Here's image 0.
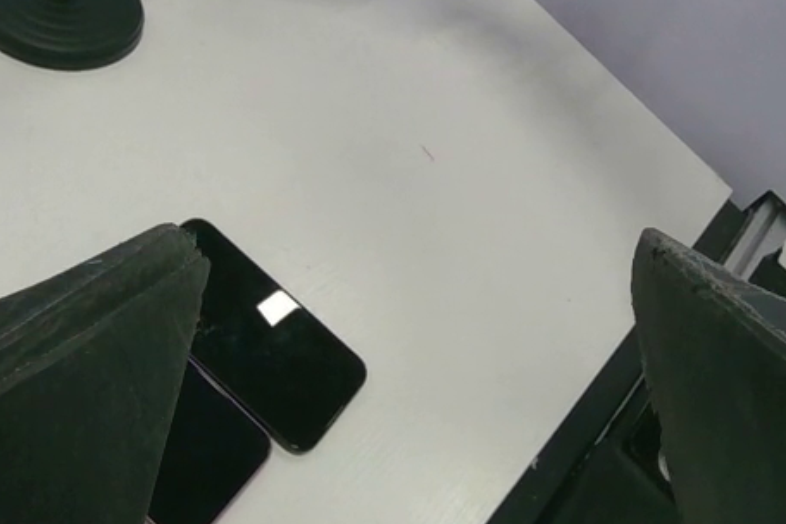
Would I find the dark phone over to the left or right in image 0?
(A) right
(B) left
B
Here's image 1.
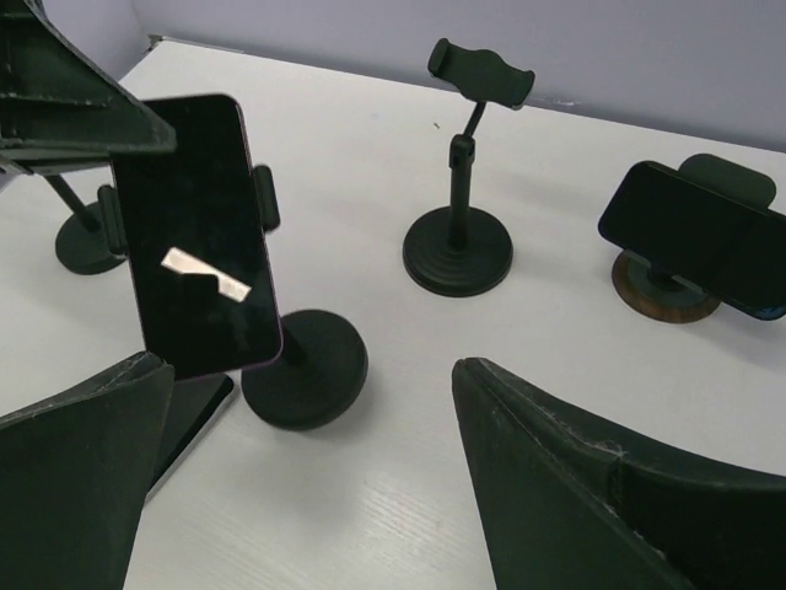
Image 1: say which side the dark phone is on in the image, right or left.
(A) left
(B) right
B
